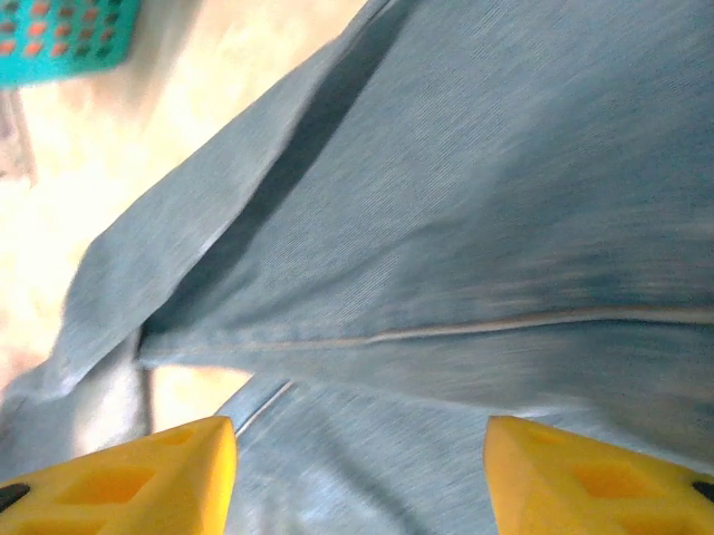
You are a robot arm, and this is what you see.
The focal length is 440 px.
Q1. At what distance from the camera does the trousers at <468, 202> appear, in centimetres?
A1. 17.8

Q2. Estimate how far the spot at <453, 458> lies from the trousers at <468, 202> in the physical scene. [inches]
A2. 4.8

